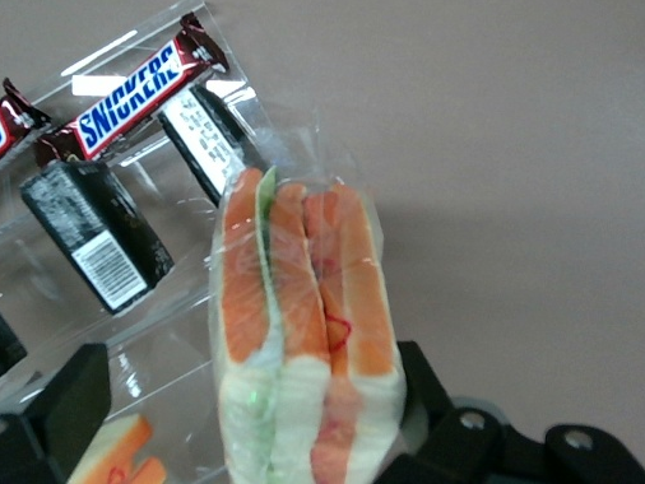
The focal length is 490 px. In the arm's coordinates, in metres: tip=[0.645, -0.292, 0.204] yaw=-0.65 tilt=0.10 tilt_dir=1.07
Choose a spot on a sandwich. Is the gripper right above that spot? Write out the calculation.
Sandwich: at (304, 343)
Spot straight below the gripper: (255, 347)
Gap right in the picture ≈ 0.015 m
Gap up in the picture ≈ 0.013 m
Picture right, in the arm's axes = (cos(yaw), sin(yaw)) = (cos(-0.65), sin(-0.65)) = (0.796, -0.605)
Picture up, in the arm's axes = (-sin(yaw), cos(yaw)) = (0.605, 0.796)
Move = gap right × picture right + gap up × picture up = 0.015 × (0.796, -0.605) + 0.013 × (0.605, 0.796) = (0.020, 0.001) m
New position = tip + move = (0.645, -0.292) + (0.020, 0.001) = (0.665, -0.291) m
Length of the move = √(0.020² + 0.001²) = 0.02002 m
Lined up (within 0.02 m)? 0.02002 ≥ 0.02, so no
